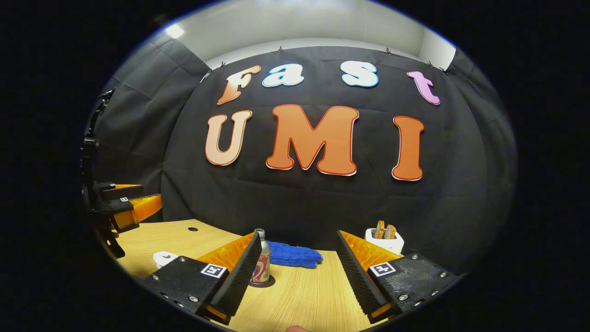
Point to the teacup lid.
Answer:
(163, 258)

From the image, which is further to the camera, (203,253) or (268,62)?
(268,62)

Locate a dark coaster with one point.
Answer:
(268,283)

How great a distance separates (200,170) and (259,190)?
0.359m

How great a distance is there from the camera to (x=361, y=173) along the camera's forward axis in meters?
0.488

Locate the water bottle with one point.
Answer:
[262, 258]

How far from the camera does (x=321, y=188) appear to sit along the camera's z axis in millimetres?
522

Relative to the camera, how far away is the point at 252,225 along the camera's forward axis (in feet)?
1.925

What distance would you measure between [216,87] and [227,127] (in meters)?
0.470

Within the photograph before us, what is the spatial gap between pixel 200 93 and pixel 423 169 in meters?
1.430

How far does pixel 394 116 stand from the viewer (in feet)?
1.537

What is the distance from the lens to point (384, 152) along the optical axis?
0.468 metres

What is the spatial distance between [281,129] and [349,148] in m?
0.272

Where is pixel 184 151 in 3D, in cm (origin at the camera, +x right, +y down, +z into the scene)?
(-66.7, -12.3, 69.8)

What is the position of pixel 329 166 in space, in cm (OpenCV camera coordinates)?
(11.5, -1.3, 51.1)

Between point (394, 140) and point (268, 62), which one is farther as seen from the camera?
point (268, 62)

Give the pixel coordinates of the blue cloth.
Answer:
(292, 254)

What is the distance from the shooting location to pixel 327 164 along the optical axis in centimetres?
51.3

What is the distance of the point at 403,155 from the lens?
17.53 inches

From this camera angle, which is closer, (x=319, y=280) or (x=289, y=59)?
(x=319, y=280)

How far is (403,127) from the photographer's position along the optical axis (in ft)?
1.483

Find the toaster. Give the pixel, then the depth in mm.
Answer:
[385,236], 350 mm
